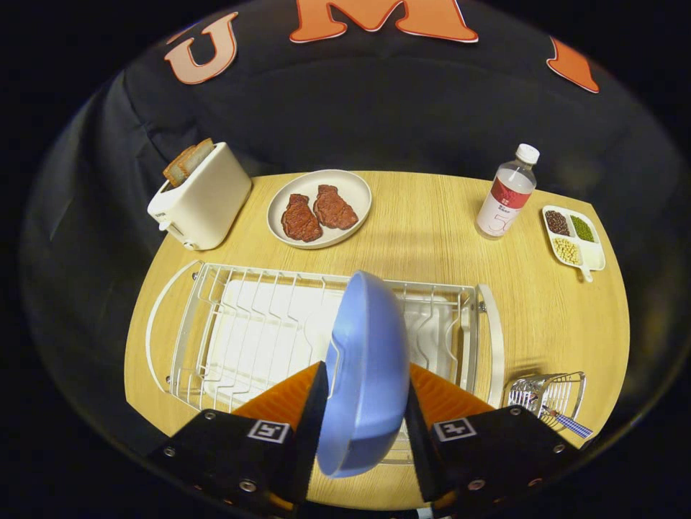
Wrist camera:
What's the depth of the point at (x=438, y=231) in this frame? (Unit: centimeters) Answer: 36.0
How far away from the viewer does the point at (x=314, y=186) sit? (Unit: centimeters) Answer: 45.0
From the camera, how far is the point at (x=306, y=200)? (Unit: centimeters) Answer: 42.9
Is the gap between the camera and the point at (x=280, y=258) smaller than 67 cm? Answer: Yes
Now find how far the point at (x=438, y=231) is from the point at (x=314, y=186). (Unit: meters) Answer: 0.259
